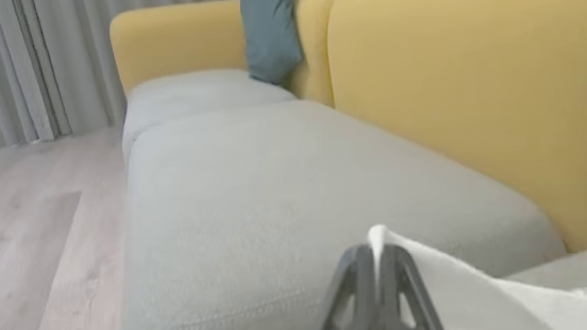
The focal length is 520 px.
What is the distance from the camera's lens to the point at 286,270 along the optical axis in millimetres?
587

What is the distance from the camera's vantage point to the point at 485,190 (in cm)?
72.5

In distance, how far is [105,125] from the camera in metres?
3.618

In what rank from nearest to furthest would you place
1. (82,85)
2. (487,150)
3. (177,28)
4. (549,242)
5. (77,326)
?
(549,242), (487,150), (77,326), (177,28), (82,85)

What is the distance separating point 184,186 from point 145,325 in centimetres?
34.8

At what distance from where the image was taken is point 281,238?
64.2 cm

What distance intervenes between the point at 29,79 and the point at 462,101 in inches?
123.39

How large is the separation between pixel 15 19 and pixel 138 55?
104.6cm

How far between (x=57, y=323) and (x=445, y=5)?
1.094m

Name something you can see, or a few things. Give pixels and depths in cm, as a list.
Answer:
- yellow backrest (565,66): 65.2 cm

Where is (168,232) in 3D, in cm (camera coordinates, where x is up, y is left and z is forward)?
(-9.3, 16.6, 73.1)

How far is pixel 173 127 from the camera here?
139.2cm

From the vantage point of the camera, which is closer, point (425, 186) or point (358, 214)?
point (358, 214)

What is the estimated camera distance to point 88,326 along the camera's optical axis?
1224mm

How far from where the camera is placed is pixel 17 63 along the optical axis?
3.374m

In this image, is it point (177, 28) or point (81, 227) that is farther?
point (177, 28)

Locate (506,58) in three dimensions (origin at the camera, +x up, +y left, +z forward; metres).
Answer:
(0.163, -0.322, 0.767)

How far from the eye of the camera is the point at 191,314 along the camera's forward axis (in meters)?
0.555
